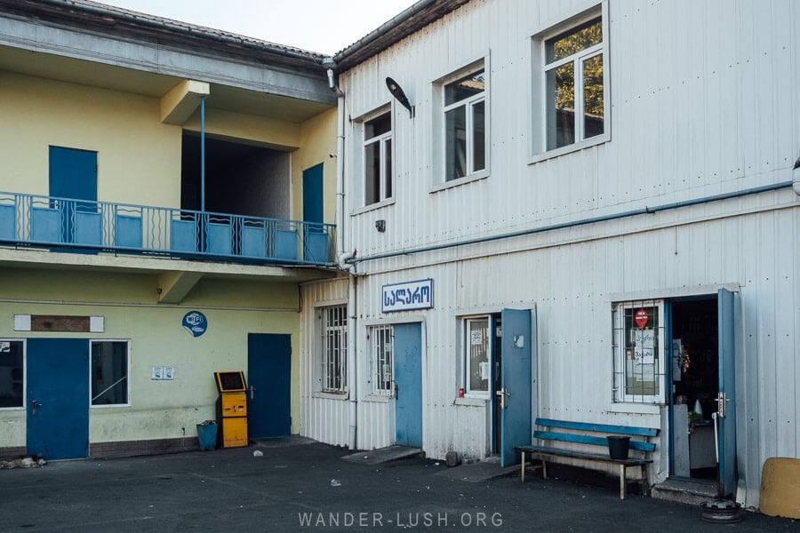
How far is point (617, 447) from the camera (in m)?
9.773
